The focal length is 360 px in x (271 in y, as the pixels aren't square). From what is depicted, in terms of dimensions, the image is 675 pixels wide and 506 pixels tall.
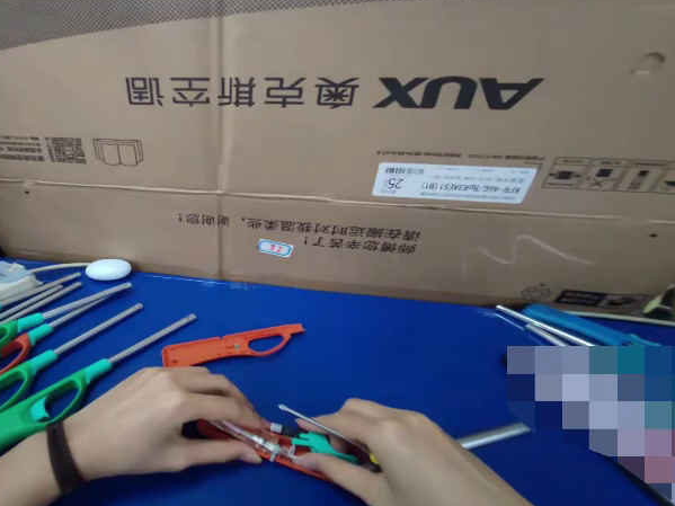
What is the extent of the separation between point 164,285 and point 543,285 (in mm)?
470

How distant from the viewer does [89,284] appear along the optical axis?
0.427 meters

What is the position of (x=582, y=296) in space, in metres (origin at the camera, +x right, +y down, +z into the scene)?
(0.278, 0.062, 0.549)

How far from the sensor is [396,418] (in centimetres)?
25.3

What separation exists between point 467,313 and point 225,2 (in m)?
0.518

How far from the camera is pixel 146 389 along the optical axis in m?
0.231

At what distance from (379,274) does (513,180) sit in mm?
198

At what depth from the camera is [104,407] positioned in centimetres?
22.3

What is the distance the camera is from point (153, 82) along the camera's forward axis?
0.305 metres

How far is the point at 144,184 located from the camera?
1.248ft

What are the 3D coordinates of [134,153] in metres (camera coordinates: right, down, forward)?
(-0.229, -0.149, 0.355)

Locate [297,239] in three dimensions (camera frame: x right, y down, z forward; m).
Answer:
(-0.052, -0.023, 0.451)

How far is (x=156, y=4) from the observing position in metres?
0.266

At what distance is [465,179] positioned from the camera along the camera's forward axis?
1.328 ft

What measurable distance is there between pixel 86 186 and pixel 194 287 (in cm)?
22.4

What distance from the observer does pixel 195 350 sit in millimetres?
357
